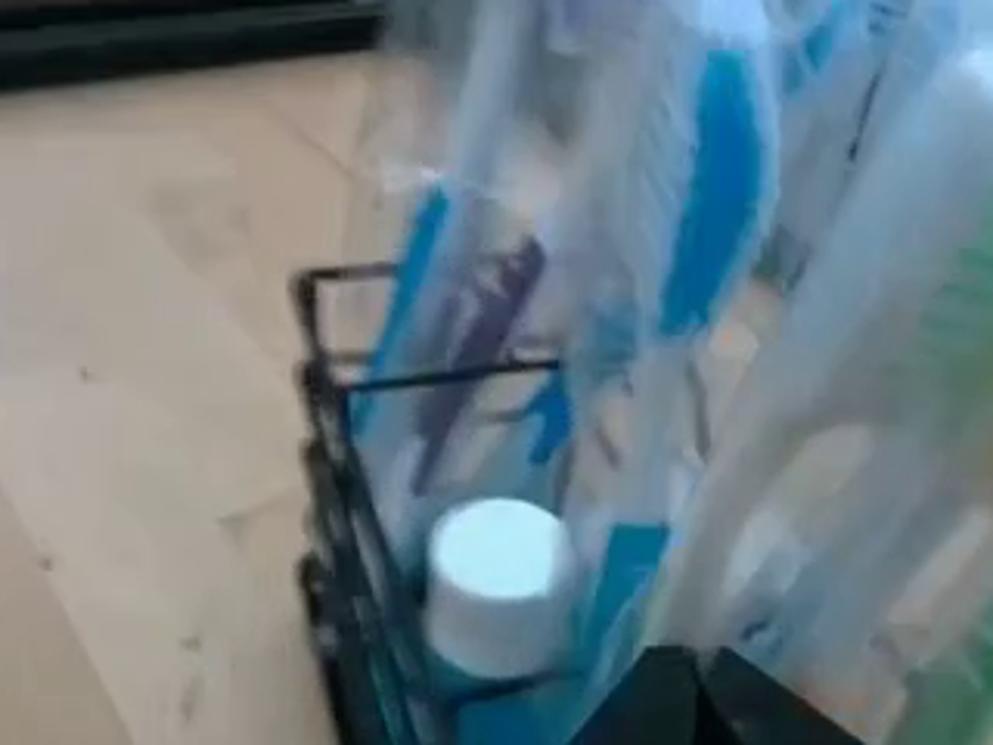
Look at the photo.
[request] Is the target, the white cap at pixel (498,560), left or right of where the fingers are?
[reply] left
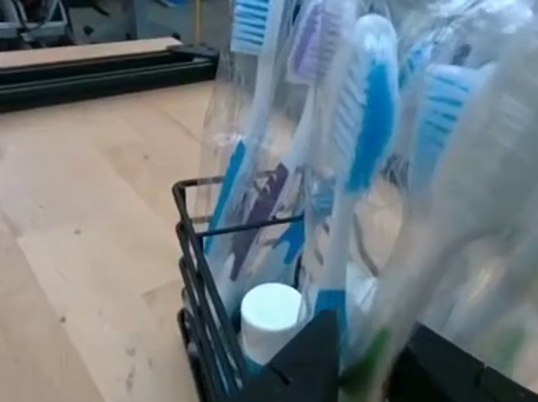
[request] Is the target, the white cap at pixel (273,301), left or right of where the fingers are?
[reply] left
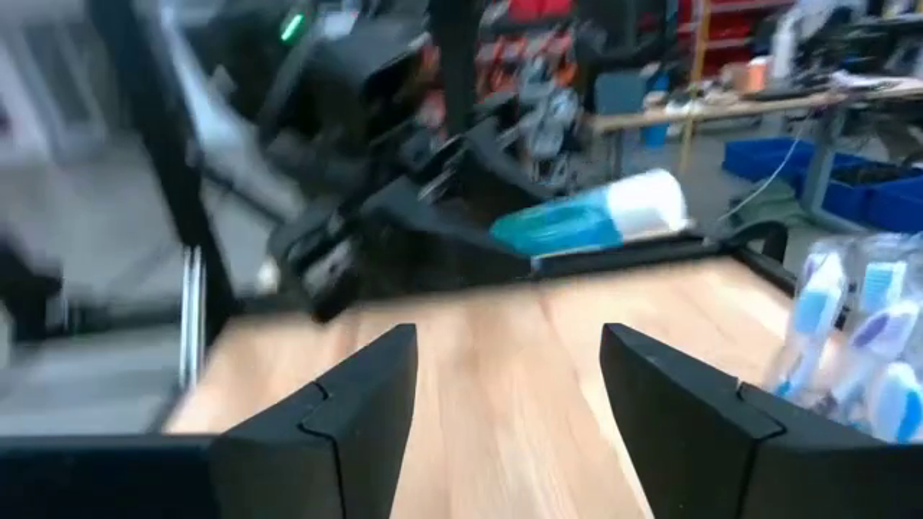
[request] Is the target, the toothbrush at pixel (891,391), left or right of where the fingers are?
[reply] right
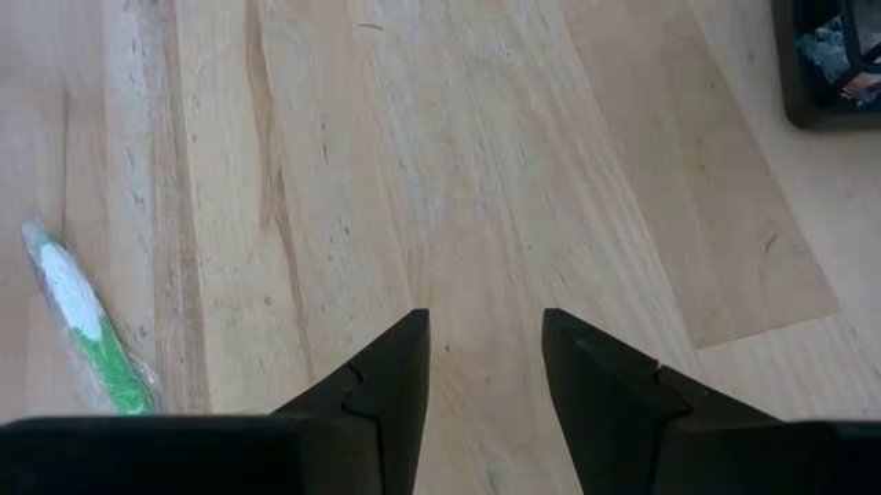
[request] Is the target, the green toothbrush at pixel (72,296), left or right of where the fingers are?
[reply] left
